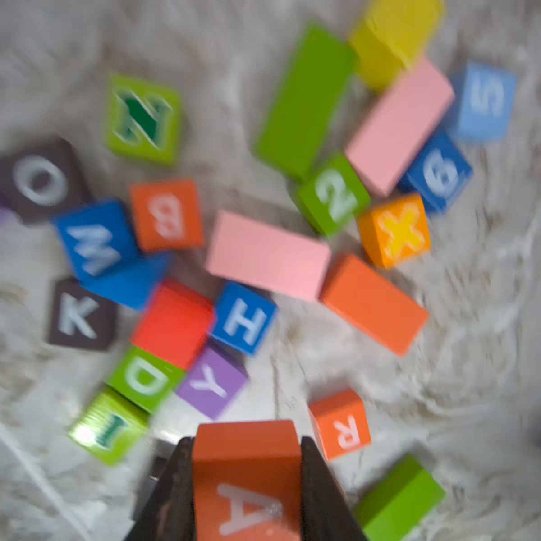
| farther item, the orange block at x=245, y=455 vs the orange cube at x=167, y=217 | orange cube |
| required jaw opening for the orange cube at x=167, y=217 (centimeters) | 3 |
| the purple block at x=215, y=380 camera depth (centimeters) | 16 |
